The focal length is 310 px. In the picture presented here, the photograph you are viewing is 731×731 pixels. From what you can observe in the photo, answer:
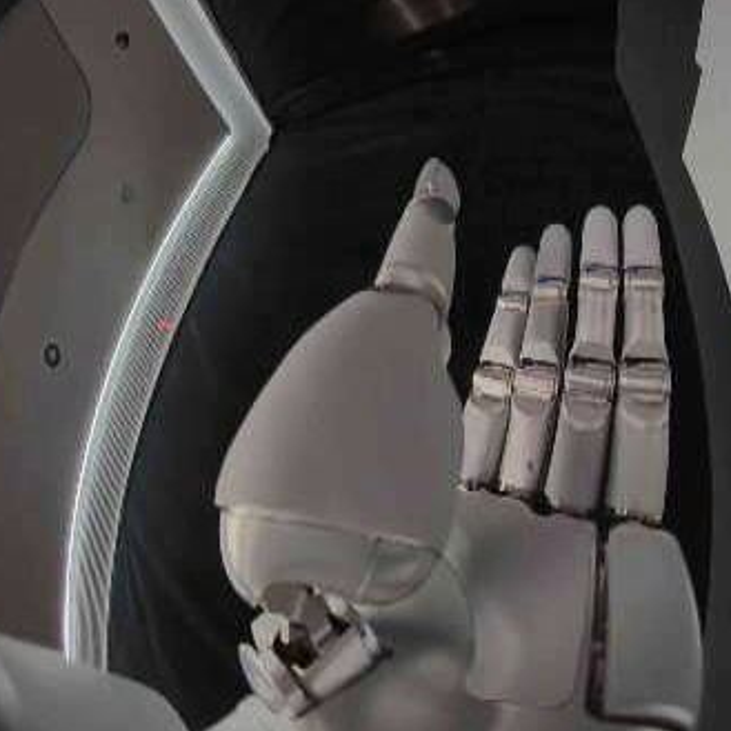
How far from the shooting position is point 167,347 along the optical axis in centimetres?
148.7

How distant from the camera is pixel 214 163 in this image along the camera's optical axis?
1.442 m

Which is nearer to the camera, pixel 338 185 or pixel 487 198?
pixel 487 198

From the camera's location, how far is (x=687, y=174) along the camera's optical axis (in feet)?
0.631

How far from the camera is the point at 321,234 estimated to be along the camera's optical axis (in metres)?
1.083

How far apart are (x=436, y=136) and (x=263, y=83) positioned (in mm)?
1193

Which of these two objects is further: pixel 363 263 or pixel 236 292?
pixel 236 292

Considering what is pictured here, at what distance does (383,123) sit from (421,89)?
21.0 cm

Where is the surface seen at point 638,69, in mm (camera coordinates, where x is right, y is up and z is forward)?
(453, 405, 263)

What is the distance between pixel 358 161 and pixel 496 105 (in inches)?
22.38

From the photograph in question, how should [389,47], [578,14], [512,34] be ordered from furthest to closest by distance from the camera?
[389,47]
[512,34]
[578,14]

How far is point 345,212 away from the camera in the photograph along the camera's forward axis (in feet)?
3.451

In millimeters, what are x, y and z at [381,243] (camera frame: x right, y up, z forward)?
(43, 306, 913)

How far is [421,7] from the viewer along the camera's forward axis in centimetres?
84.6

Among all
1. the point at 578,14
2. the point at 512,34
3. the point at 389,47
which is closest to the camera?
the point at 578,14

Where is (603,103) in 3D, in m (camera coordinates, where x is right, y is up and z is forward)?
(0.750, 0.682, 0.612)

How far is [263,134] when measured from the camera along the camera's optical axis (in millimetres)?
1594

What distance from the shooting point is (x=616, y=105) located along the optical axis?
584mm

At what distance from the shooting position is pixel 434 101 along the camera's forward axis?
3.273 ft

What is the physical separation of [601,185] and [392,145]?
0.771 m

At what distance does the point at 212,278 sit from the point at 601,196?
65.06 inches

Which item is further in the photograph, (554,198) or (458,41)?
(458,41)

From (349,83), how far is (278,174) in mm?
518
